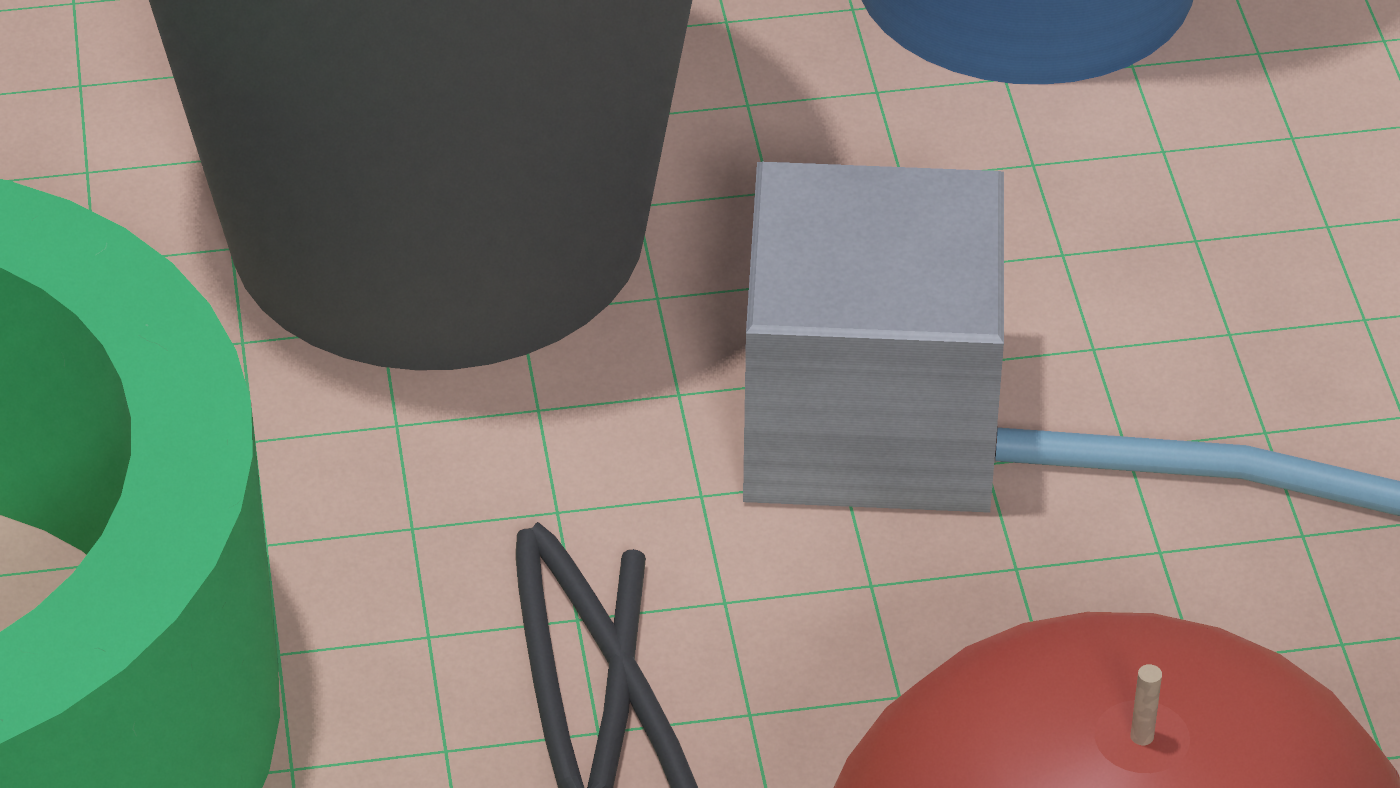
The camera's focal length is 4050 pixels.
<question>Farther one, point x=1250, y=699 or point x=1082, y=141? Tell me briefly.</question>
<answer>Point x=1082, y=141 is the more distant one.</answer>
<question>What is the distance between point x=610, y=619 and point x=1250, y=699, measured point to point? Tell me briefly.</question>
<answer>About 11.4 cm apart.</answer>
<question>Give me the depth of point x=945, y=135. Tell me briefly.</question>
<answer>The depth is 59.9 cm.</answer>
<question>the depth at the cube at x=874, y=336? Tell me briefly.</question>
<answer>About 52.2 cm from the camera.</answer>
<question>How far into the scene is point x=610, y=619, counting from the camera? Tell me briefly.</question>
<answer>The camera is 52.8 cm from point x=610, y=619.</answer>
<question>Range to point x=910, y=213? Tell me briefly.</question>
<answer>The camera is 53.8 cm from point x=910, y=213.</answer>
